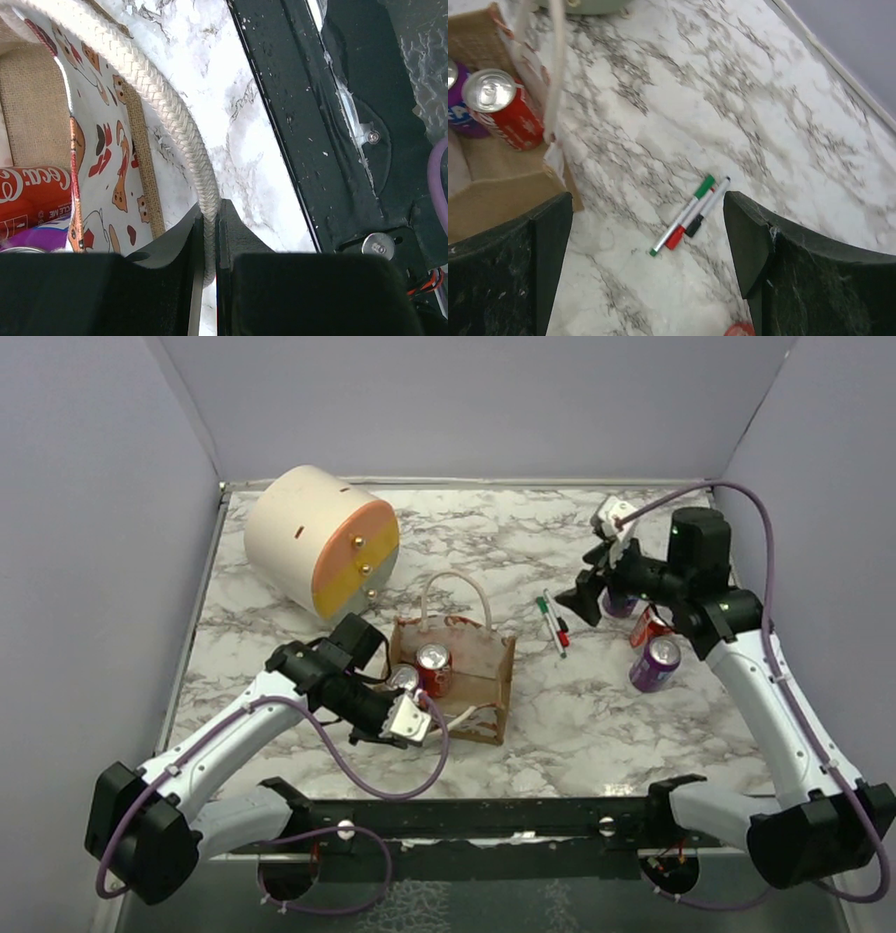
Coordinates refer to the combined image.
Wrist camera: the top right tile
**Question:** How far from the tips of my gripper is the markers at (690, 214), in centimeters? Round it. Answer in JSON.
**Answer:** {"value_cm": 26}

